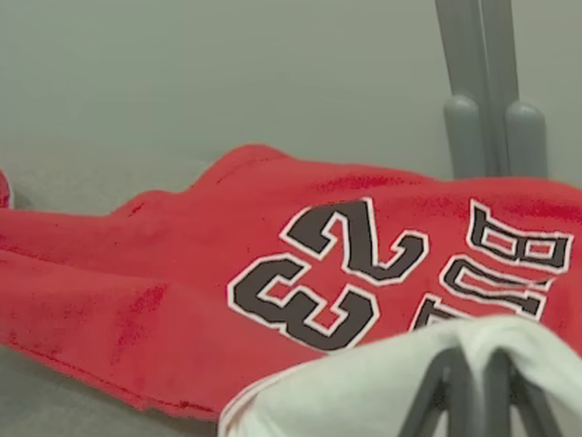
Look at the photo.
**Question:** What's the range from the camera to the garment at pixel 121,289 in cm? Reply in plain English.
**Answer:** It's roughly 33 cm from the lens.

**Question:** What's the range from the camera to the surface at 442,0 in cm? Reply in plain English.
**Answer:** It's roughly 65 cm from the lens.

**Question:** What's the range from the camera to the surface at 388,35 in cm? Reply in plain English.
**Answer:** It's roughly 71 cm from the lens.

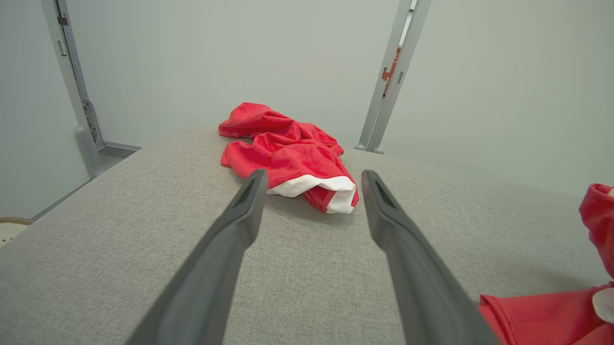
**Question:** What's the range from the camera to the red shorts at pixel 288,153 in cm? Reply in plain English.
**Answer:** It's roughly 30 cm from the lens.

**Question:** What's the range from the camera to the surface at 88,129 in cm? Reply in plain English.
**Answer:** It's roughly 66 cm from the lens.

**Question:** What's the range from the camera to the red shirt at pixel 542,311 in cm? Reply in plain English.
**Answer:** It's roughly 22 cm from the lens.

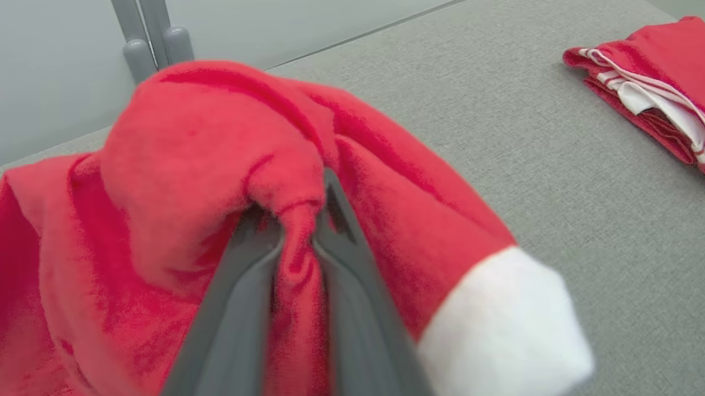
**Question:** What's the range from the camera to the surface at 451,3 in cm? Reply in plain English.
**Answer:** It's roughly 106 cm from the lens.

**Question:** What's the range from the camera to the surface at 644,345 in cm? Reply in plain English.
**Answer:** It's roughly 33 cm from the lens.

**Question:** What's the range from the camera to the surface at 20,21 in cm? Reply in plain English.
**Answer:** It's roughly 48 cm from the lens.

